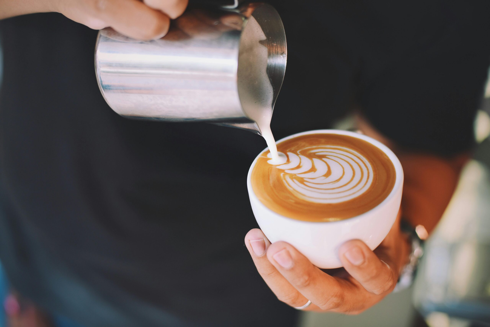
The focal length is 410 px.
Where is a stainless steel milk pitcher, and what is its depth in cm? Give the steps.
Pixel: (192, 68)
Opposite edges: (99, 84), (286, 50)
Size in pixels = √((286 - 99)² + (84 - 50)²) = 190 px
Physical size ≈ 12.5 cm
Distance from the camera = focal length × physical size / size in pixels = 410 × 12.5 / 190 = 27.0 cm
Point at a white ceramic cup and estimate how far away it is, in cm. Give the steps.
Pixel: (331, 232)
Opposite edges: (264, 233), (400, 201)
Size in pixels = √((400 - 264)² + (233 - 201)²) = 140 px
Physical size ≈ 9.4 cm
Distance from the camera = focal length × physical size / size in pixels = 410 × 9.4 / 140 = 27.5 cm
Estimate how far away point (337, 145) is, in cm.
34.4
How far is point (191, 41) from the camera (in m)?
0.256
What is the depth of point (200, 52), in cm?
25.2
